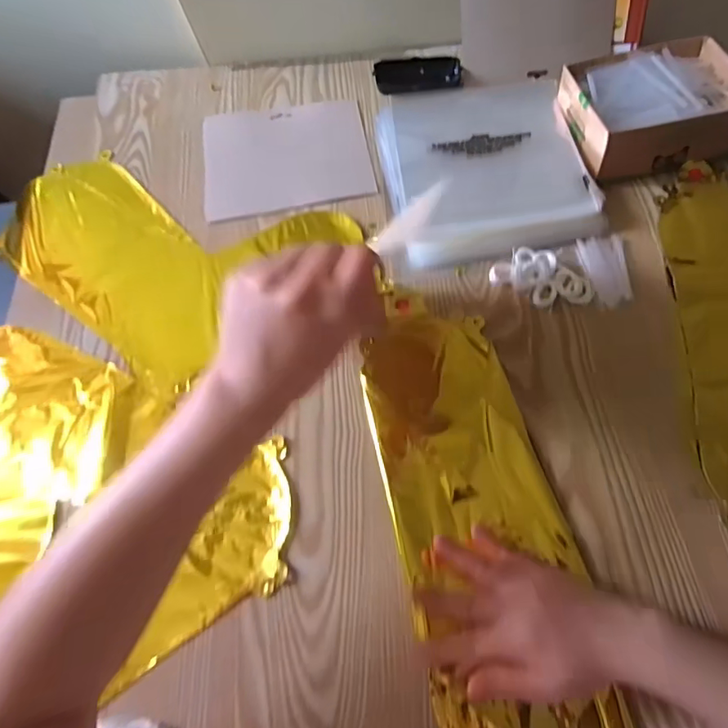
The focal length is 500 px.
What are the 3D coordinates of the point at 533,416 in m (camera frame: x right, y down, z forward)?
(0.155, 0.047, 0.436)

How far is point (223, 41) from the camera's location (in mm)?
691

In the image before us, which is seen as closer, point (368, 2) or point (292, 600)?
point (292, 600)

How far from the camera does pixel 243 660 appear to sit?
0.40 m

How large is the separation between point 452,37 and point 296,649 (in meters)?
0.74

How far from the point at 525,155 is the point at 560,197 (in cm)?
7.2

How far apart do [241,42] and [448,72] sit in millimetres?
277

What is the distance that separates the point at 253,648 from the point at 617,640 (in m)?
0.27

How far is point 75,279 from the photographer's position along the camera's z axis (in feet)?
1.95

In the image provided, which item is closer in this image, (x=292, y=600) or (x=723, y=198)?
(x=292, y=600)

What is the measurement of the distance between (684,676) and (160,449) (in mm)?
352

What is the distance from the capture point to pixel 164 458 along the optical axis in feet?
0.95

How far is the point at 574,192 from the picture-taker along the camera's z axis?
0.50 m

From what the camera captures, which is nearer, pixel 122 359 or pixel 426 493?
pixel 426 493

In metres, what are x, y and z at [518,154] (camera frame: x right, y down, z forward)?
(0.177, -0.237, 0.540)

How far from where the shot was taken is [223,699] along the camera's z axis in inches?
15.51

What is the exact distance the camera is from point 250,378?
29.0 centimetres

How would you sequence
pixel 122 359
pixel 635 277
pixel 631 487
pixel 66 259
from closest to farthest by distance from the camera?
pixel 631 487, pixel 635 277, pixel 122 359, pixel 66 259

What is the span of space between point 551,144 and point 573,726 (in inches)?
21.65

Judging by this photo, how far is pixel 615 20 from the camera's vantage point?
588mm

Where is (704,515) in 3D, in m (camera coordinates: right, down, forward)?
(0.285, 0.127, 0.380)

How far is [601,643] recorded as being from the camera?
0.31m

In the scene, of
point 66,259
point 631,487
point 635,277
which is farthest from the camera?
point 66,259
